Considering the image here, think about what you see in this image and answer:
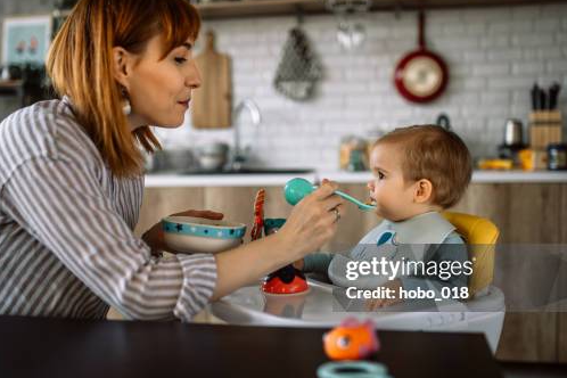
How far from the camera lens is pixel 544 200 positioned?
355 centimetres

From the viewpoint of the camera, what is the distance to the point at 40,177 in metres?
1.30

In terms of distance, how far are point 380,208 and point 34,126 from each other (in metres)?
1.10

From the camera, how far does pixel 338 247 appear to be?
12.1ft

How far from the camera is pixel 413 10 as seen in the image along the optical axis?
4318mm

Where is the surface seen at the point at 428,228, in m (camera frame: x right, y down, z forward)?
(0.41, 0.11, 1.92)

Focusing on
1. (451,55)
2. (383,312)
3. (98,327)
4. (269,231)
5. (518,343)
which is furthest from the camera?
(451,55)

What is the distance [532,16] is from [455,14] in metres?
0.45

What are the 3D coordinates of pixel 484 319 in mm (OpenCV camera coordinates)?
(402, 261, 1370)

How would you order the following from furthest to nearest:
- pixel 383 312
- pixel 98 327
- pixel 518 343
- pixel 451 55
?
pixel 451 55
pixel 518 343
pixel 383 312
pixel 98 327

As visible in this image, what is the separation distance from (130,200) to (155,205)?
2.24 m

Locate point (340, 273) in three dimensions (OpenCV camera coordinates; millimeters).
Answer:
(152, 224, 1804)

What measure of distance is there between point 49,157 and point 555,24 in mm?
3683

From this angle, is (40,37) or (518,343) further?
(40,37)

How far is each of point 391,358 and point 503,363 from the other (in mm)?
2937

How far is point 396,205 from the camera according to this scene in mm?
2052

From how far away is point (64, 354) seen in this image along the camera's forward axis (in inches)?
40.3

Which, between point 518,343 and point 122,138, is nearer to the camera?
point 122,138

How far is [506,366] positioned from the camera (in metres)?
3.62

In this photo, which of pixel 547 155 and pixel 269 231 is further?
pixel 547 155

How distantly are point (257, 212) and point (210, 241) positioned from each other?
0.16 metres

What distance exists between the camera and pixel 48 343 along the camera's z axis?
42.5 inches

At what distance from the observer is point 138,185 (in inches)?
70.4
